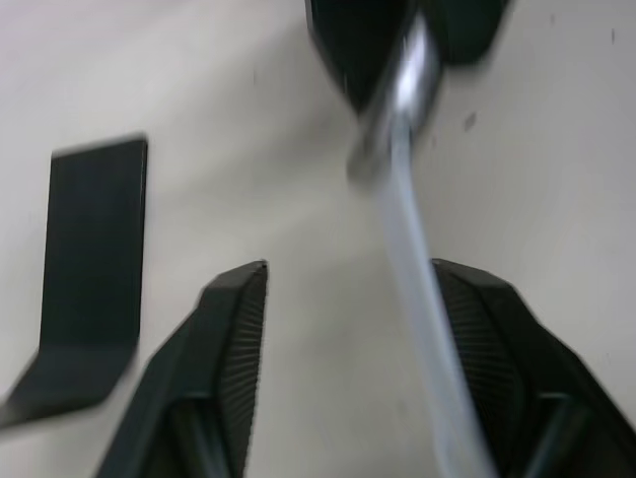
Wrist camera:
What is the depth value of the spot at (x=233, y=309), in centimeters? 7.0 centimeters
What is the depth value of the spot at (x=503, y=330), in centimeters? 6.5 centimeters
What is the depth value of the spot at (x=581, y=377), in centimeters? 6.2 centimeters
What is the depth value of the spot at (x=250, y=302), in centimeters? 7.8 centimeters
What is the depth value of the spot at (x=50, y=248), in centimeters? 21.5 centimeters
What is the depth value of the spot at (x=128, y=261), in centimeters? 19.5 centimeters
